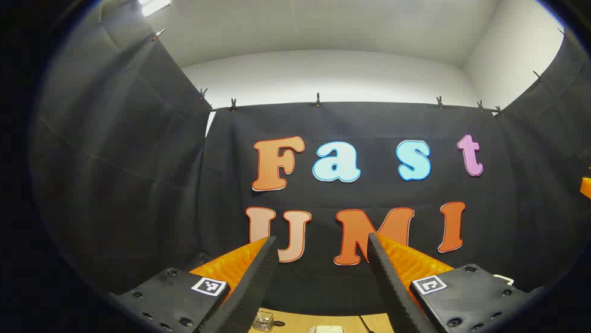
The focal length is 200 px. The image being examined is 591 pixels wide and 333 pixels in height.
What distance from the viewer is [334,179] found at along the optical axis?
0.786m

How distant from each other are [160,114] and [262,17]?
1377 mm

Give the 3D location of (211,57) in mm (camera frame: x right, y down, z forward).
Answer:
(-1062, -1437, 1798)

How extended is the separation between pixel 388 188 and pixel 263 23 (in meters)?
1.814

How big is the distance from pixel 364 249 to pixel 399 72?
1.692m

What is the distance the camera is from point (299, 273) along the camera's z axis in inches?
27.98

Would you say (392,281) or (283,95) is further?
(283,95)

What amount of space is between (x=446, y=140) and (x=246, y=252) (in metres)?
0.991

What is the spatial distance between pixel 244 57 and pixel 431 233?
2326 millimetres

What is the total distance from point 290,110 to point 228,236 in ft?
2.582

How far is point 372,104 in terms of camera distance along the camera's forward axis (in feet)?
2.903

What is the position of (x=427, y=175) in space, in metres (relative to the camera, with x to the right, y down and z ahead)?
(0.571, 0.058, 0.694)

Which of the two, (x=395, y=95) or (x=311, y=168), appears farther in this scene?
(x=395, y=95)

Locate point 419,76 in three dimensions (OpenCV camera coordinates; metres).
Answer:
(1.153, -0.950, 1.341)

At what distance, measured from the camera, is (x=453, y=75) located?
1.254 m

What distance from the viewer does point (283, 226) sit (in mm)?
781

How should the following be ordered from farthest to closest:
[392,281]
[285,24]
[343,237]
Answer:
[285,24] → [343,237] → [392,281]

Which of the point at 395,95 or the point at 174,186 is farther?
the point at 395,95

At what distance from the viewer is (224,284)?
0.074 metres

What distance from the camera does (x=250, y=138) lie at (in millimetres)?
957

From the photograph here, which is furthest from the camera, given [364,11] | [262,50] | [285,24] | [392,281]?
[262,50]

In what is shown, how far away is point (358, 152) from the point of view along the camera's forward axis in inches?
31.63

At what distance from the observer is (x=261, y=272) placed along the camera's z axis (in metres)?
0.106
